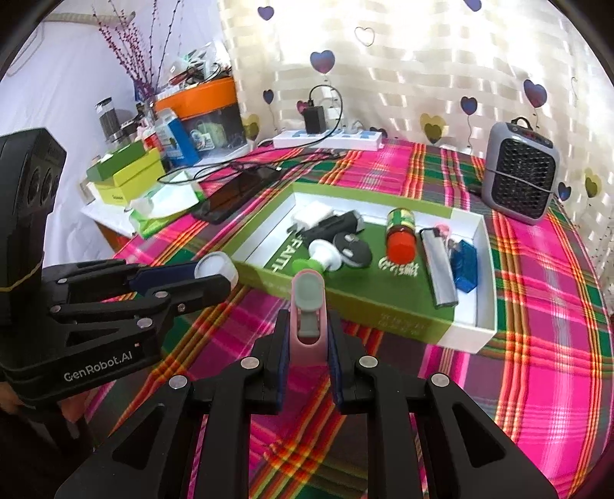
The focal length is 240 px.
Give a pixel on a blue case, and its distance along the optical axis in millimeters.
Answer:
(465, 265), 179 millimeters

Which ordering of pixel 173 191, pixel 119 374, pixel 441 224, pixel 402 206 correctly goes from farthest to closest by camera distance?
pixel 173 191 → pixel 402 206 → pixel 441 224 → pixel 119 374

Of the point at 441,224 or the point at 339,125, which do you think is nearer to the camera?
the point at 441,224

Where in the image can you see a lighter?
(438, 265)

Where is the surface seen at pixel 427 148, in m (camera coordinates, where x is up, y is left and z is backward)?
(0.245, -0.277, -0.442)

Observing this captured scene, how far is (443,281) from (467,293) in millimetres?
33

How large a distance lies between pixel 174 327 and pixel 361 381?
0.646 ft

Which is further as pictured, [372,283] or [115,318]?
[372,283]

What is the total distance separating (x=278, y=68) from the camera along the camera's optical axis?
47.5cm

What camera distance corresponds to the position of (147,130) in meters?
0.542

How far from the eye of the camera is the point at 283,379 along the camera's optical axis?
0.252 feet

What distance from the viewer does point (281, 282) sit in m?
0.187

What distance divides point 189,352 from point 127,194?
495 mm

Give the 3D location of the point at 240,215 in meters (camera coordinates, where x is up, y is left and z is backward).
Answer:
(0.060, 0.092, -0.325)

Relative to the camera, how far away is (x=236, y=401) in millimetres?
58

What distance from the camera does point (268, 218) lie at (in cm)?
26.9

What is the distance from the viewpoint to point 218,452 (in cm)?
3.9

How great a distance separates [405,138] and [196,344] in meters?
0.578

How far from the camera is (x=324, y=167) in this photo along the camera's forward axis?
39.9 cm
